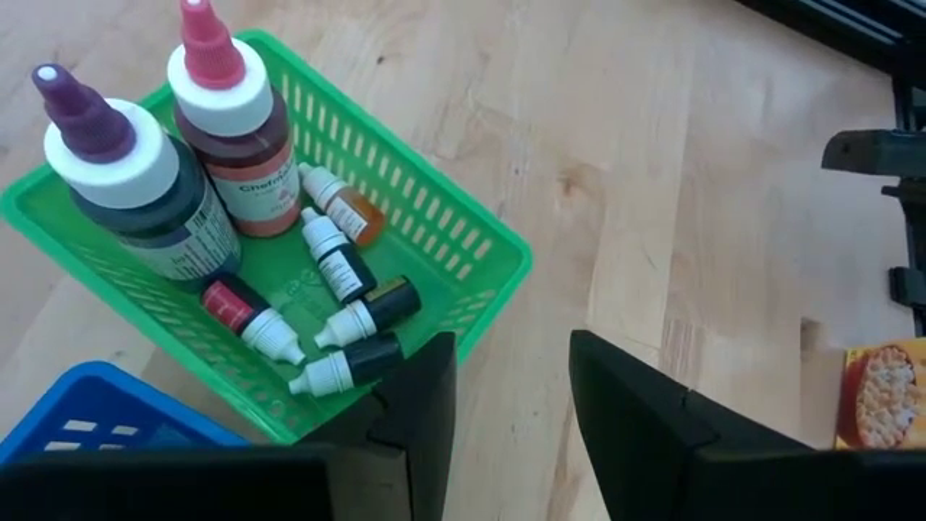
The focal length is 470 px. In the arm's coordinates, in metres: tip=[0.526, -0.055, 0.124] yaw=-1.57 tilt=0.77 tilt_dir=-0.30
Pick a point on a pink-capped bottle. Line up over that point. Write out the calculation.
Pink-capped bottle: pixel (232, 123)
Where the gripper would land: (418, 399)
Error right in the picture ~ -0.076 m
Error up in the picture ~ 0.068 m
Picture right, in the arm's axes = (cos(yaw), sin(yaw)) = (cos(-1.57), sin(-1.57)) = (0.001, -1.000)
Picture up, in the arm's axes = (-sin(yaw), cos(yaw)) = (1.000, 0.001)
Move = error right * picture right + error up * picture up = -0.076 * (0.001, -1.000) + 0.068 * (1.000, 0.001) = (0.068, 0.076) m
New position = tip + move = (0.526, -0.055) + (0.068, 0.076) = (0.594, 0.021) m
Length of the move = sqrt(0.068**2 + 0.076**2) = 0.102 m
Lined up before the move (within 0.02 m)? 0.102 >= 0.02, so no
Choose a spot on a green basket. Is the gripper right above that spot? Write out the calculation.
Green basket: pixel (433, 217)
Where the gripper would land: (418, 399)
Error right in the picture ~ -0.004 m
Error up in the picture ~ 0.072 m
Picture right, in the arm's axes = (cos(yaw), sin(yaw)) = (cos(-1.57), sin(-1.57)) = (0.001, -1.000)
Picture up, in the arm's axes = (-sin(yaw), cos(yaw)) = (1.000, 0.001)
Move = error right * picture right + error up * picture up = -0.004 * (0.001, -1.000) + 0.072 * (1.000, 0.001) = (0.072, 0.004) m
New position = tip + move = (0.526, -0.055) + (0.072, 0.004) = (0.598, -0.051) m
Length of the move = sqrt(0.072**2 + 0.004**2) = 0.072 m
Lined up (within 0.02 m)? 0.072 >= 0.02, so no
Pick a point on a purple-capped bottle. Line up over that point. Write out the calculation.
Purple-capped bottle: pixel (125, 172)
Where the gripper would land: (418, 399)
Error right in the picture ~ -0.097 m
Error up in the picture ~ 0.044 m
Picture right, in the arm's axes = (cos(yaw), sin(yaw)) = (cos(-1.57), sin(-1.57)) = (0.001, -1.000)
Picture up, in the arm's axes = (-sin(yaw), cos(yaw)) = (1.000, 0.001)
Move = error right * picture right + error up * picture up = -0.097 * (0.001, -1.000) + 0.044 * (1.000, 0.001) = (0.044, 0.097) m
New position = tip + move = (0.526, -0.055) + (0.044, 0.097) = (0.570, 0.042) m
Length of the move = sqrt(0.044**2 + 0.097**2) = 0.107 m
Lined up before the move (within 0.02 m)? 0.107 >= 0.02, so no
